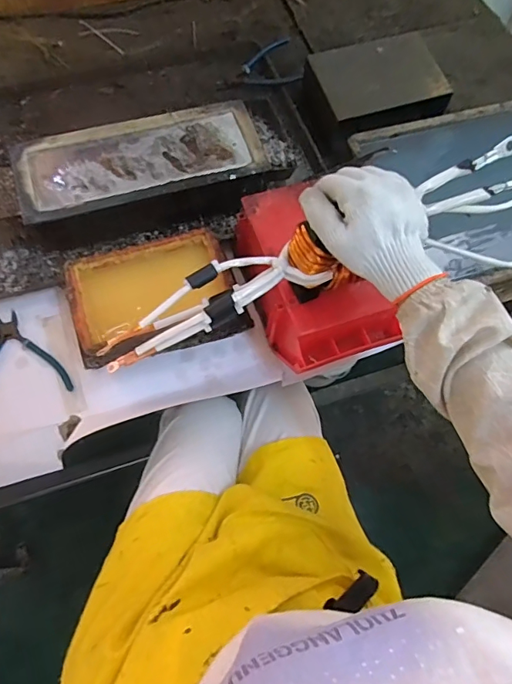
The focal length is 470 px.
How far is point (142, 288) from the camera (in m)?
0.596
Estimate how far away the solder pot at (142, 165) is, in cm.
69.0
